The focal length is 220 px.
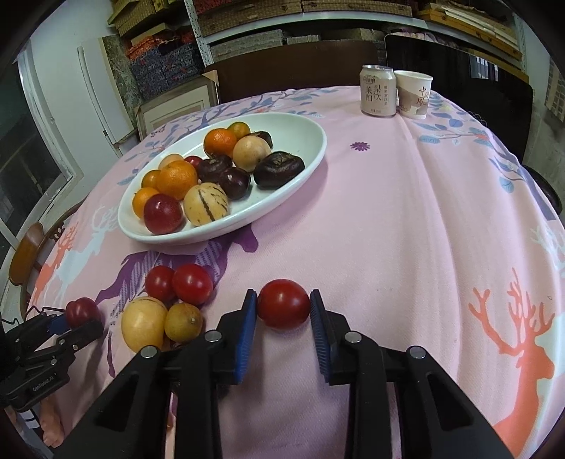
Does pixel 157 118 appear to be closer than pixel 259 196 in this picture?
No

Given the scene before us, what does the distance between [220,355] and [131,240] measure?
221mm

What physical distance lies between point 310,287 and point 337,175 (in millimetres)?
126

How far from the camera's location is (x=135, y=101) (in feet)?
3.341

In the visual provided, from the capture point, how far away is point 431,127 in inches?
10.11

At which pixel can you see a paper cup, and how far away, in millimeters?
[413, 94], 252 millimeters

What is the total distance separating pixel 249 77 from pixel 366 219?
1098 millimetres

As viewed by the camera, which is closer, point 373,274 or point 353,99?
point 373,274

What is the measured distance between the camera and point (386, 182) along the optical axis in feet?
0.632

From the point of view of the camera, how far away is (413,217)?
6.23 inches

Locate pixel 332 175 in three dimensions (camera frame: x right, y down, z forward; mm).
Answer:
(50, -67, 212)

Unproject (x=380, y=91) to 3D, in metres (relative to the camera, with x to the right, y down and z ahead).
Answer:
(0.155, -0.244, 0.265)

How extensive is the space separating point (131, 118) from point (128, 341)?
63.11 inches

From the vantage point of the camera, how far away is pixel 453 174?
17.6 cm

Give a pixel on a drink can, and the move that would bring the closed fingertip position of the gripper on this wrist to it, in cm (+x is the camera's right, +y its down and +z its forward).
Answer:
[377,91], offset (15.0, -28.0, 13.8)

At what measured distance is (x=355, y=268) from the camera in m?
0.144

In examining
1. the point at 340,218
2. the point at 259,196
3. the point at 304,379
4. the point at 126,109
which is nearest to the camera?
the point at 304,379

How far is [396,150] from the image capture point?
22.7 cm

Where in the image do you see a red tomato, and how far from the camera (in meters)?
[283,303], 0.109 meters

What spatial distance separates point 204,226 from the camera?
0.141m
